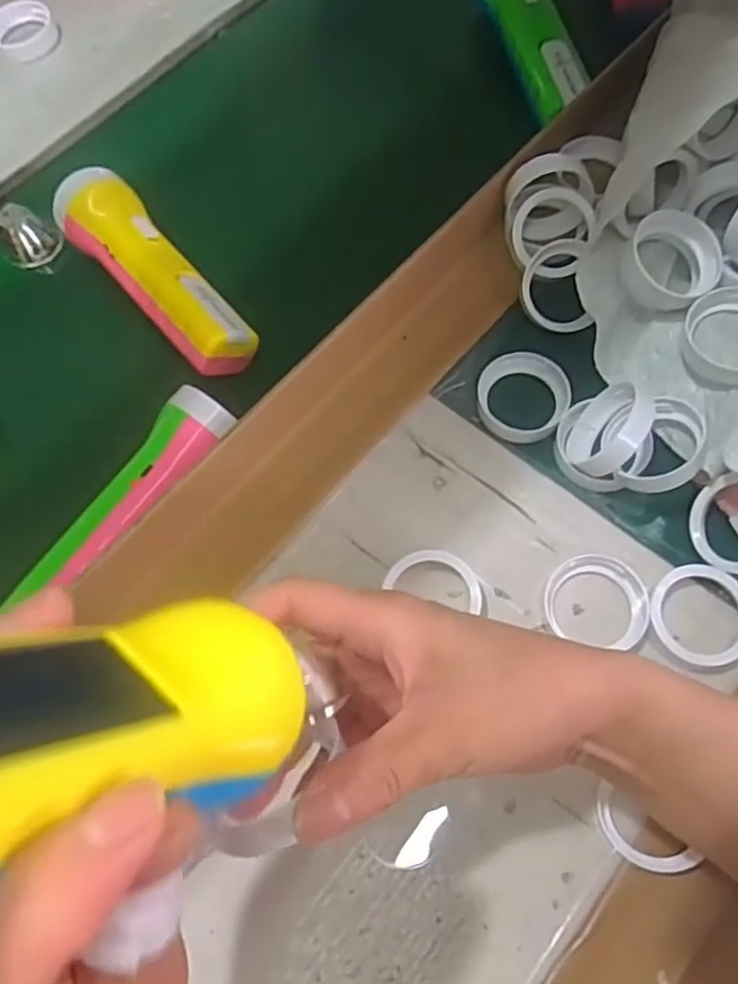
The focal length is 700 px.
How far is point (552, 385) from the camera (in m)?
0.409
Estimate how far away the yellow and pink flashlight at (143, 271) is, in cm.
45.4
